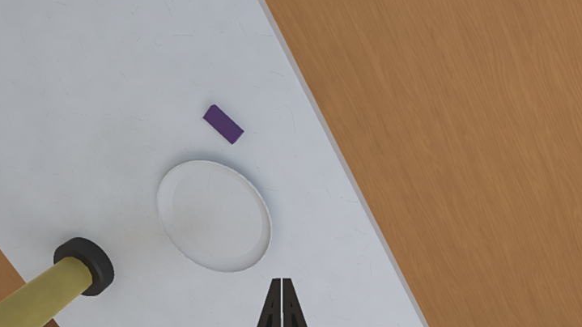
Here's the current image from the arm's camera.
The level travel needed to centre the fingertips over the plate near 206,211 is 5.4 inches.
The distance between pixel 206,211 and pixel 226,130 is 4.3 inches.
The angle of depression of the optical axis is 64°.
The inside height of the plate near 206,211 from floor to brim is 0.4 inches.
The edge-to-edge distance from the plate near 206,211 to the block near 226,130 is 1.0 inches.
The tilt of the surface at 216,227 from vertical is 90°.
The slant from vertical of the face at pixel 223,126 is 89°.
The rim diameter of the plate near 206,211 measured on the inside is 5.5 inches.
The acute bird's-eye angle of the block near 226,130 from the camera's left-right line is 41°.
